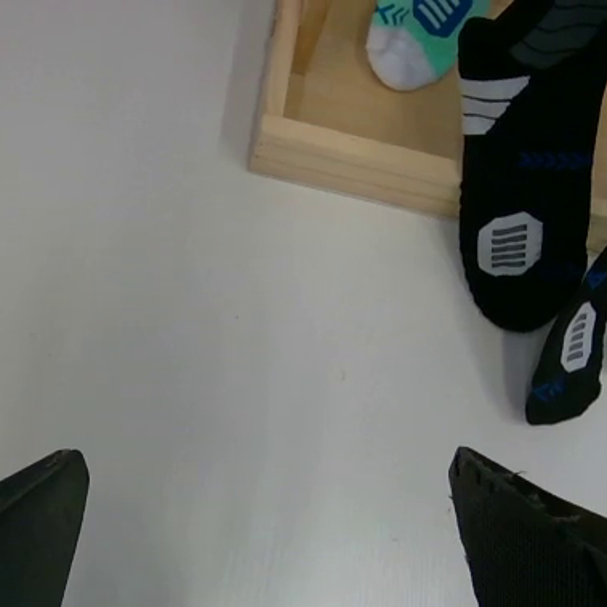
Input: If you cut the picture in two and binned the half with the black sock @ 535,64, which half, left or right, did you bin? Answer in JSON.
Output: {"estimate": "right"}
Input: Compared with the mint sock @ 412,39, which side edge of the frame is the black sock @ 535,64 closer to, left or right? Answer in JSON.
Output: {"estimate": "right"}
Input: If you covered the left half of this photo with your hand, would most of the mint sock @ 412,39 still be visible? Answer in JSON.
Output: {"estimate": "yes"}
